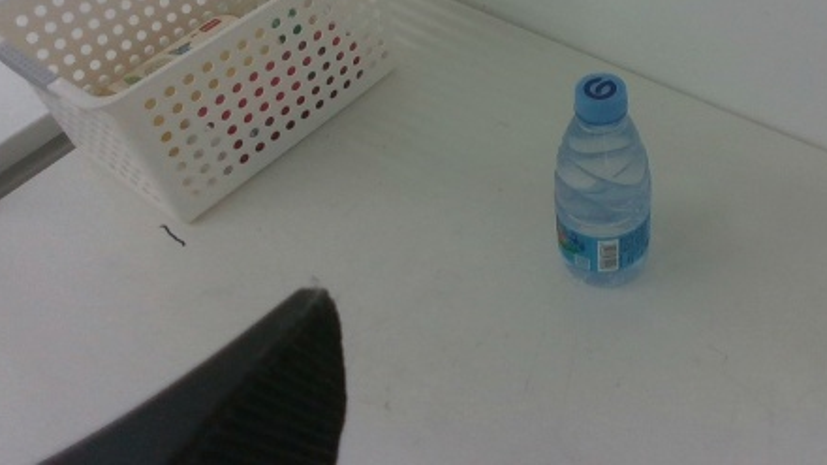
the bottle near (602, 170) offset left or right of the fingertips (centimeters) = 2.5 right
the bottle near (602, 170) along-axis offset from the fingertips (centimeters) = 37.9
